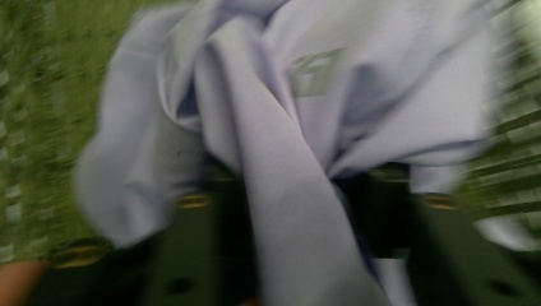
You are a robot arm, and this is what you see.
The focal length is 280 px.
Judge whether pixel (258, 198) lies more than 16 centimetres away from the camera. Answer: nope
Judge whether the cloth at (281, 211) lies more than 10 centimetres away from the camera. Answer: nope
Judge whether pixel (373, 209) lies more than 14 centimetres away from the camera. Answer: nope
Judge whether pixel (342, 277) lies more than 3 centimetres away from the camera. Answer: yep
